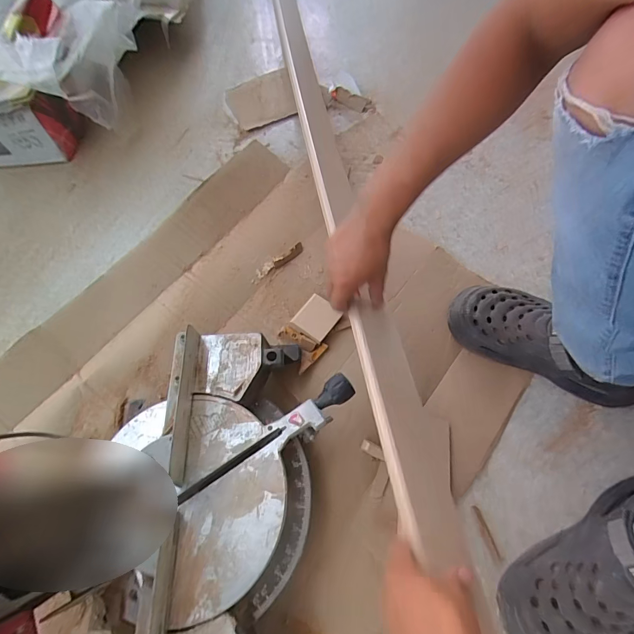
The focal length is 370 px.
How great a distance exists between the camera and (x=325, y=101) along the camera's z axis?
2.794 ft

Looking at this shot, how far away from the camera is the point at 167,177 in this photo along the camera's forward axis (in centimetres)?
80.1

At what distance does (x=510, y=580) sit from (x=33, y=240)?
974 mm

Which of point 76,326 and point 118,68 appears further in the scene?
point 118,68

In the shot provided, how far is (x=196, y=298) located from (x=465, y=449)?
50.6 centimetres

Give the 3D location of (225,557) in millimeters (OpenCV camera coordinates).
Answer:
(-108, 283, 431)

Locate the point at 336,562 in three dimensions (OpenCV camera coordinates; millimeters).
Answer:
(26, 327, 488)

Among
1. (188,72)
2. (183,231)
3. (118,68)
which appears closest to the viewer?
(183,231)

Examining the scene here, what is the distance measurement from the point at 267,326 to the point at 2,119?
26.27 inches

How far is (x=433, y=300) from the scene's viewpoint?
25.19 inches

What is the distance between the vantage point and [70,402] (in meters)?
0.582

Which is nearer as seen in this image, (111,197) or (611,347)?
(611,347)

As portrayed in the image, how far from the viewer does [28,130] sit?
2.449 ft

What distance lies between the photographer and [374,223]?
17.37 inches

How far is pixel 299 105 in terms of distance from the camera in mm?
835

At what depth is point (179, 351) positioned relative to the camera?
0.530 meters

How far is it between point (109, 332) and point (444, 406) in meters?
0.582

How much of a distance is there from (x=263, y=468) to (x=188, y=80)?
94.0 cm

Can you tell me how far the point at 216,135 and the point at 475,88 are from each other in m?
0.668

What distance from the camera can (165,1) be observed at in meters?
0.901

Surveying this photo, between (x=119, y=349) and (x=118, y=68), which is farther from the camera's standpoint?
(x=118, y=68)

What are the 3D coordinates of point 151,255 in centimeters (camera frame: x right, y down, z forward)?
(-30.6, -11.4, 67.5)

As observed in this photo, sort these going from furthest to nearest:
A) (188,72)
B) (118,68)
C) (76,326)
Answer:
(188,72)
(118,68)
(76,326)
